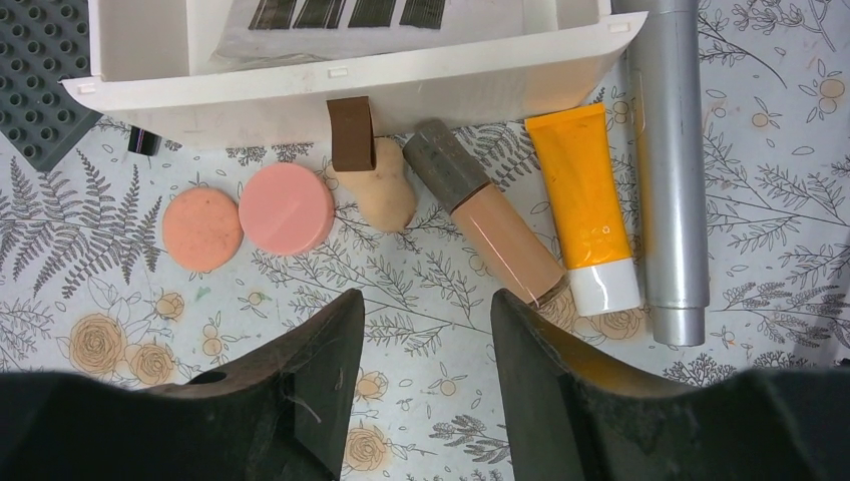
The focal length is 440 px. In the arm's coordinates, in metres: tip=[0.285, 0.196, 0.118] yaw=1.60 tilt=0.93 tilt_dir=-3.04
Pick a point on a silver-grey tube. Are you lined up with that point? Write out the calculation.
Silver-grey tube: at (663, 50)
Going straight down, the gripper lands at: (447, 286)
Gap right in the picture ~ 0.113 m
Gap up in the picture ~ 0.122 m
Picture right, in the arm's axes = (cos(yaw), sin(yaw)) = (cos(1.60), sin(1.60)) = (-0.029, 1.000)
Picture up, in the arm's axes = (-sin(yaw), cos(yaw)) = (-1.000, -0.029)
Move = gap right * picture right + gap up * picture up = 0.113 * (-0.029, 1.000) + 0.122 * (-1.000, -0.029) = (-0.125, 0.109) m
Goal = tip + move = (0.285, 0.196) + (-0.125, 0.109) = (0.160, 0.305) m
Distance to move = sqrt((-0.125)**2 + 0.109**2) = 0.166 m
Lined up (within 0.02 m)? 0.166 >= 0.02, so no
